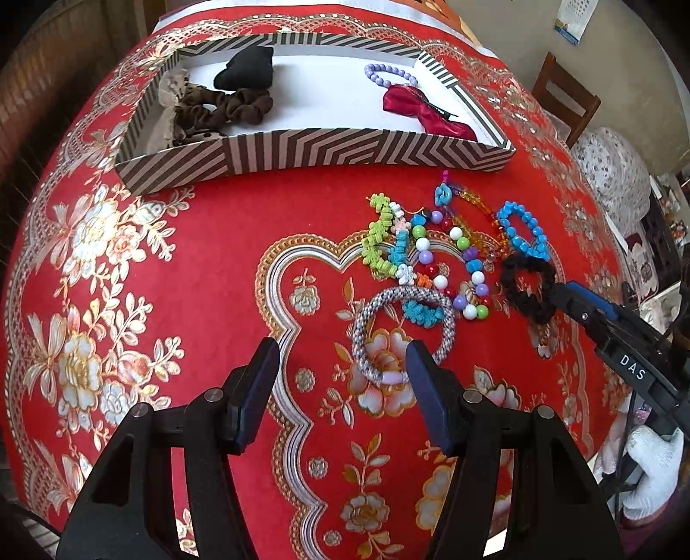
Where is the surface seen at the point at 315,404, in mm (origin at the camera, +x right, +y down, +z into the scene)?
(-14, 63, 127)

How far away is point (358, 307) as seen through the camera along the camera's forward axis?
5.88 inches

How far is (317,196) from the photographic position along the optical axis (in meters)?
0.170

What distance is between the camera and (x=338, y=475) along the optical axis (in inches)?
4.52

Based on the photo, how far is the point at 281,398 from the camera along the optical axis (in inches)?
4.92

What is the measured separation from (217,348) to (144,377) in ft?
0.166

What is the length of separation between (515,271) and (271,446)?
211mm

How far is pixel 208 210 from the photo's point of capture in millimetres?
152

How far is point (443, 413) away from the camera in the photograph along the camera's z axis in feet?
0.234

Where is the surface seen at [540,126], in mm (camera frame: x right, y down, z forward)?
(379, -297, 333)

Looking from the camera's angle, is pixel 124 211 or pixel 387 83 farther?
pixel 387 83

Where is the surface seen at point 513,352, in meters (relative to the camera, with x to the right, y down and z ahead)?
(0.124, 0.050, 0.159)

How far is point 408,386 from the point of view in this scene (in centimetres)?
13.9

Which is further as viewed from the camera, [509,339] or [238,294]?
[509,339]

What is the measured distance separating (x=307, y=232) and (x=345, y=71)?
23.2 cm

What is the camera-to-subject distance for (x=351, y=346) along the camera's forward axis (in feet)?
0.464

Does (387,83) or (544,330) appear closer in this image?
(544,330)

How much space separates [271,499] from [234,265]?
135 mm

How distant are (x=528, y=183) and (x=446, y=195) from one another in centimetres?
16.5

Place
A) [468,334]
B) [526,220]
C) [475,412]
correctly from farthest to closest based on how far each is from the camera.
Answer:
1. [526,220]
2. [468,334]
3. [475,412]

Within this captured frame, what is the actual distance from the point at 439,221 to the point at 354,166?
2.90 inches

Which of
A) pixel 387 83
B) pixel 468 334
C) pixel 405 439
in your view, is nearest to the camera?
pixel 405 439

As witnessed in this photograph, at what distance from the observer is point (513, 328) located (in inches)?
6.51
